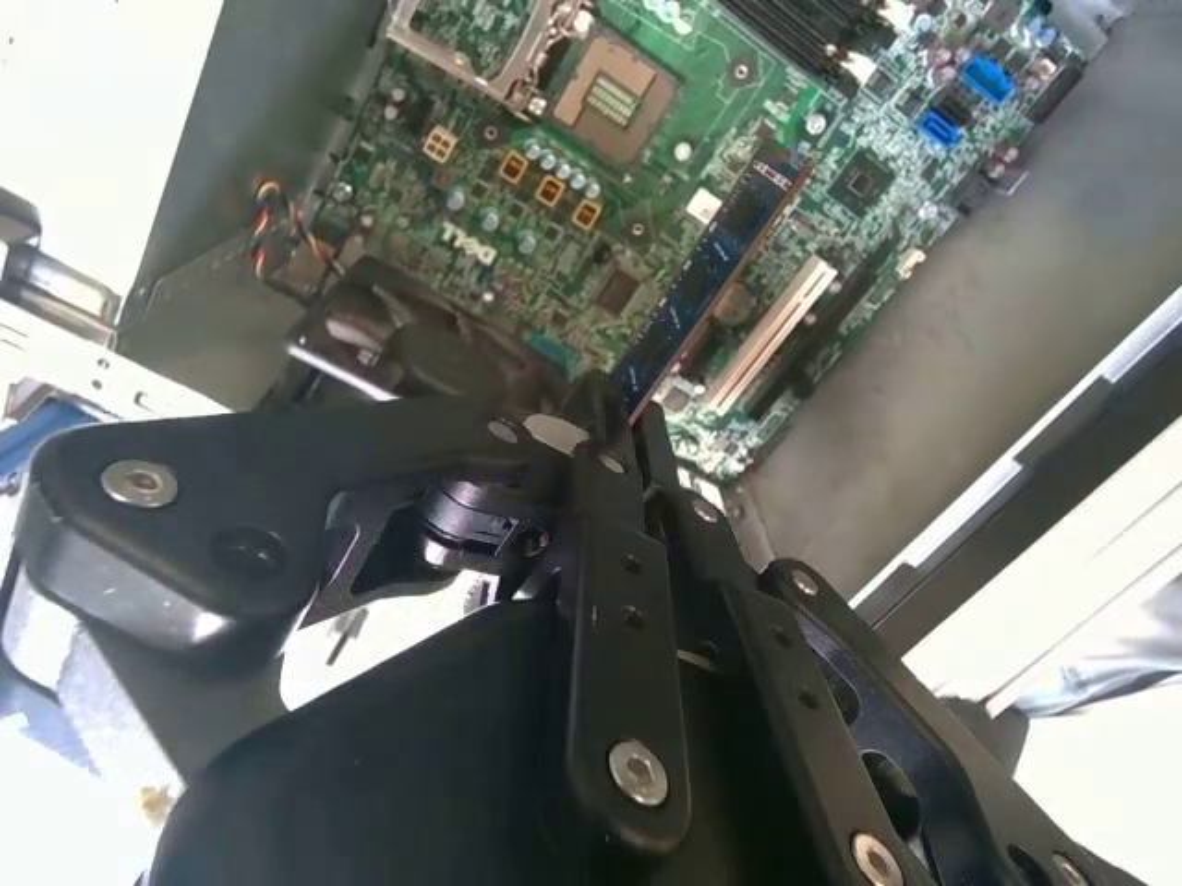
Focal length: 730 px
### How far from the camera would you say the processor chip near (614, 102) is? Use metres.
About 0.302 metres.

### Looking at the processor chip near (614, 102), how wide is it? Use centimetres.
About 4.0 centimetres.

